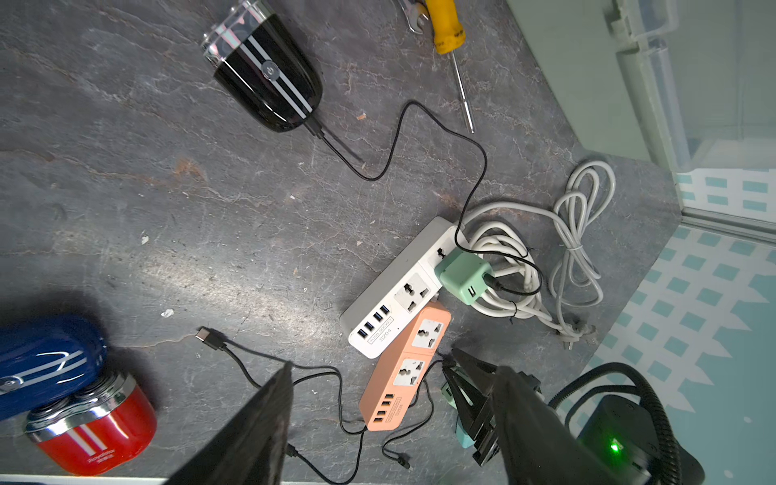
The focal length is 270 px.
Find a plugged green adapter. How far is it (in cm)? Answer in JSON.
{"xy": [462, 275], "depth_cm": 26.1}
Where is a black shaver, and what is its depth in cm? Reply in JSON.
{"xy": [264, 71], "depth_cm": 17.3}
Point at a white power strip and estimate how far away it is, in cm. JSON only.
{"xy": [395, 302], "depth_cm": 27.9}
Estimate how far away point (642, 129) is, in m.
0.275
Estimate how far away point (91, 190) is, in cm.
17.8
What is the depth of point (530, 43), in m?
0.283
